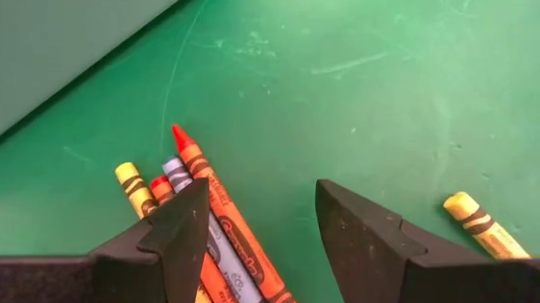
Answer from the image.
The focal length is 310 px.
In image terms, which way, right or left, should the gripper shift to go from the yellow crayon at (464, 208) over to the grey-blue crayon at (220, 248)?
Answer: left
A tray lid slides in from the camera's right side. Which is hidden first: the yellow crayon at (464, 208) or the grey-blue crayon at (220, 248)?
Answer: the yellow crayon
